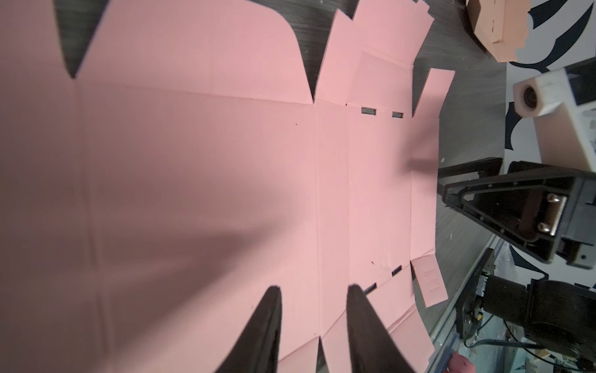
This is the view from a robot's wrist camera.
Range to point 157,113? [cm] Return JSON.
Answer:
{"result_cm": 9.1}
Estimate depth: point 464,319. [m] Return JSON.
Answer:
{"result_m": 0.346}
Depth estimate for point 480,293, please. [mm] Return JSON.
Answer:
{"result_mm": 378}
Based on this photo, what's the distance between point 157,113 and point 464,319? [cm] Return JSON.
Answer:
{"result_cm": 46.9}
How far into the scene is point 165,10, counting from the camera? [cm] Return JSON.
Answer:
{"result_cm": 8.7}
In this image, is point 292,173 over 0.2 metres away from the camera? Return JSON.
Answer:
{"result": false}
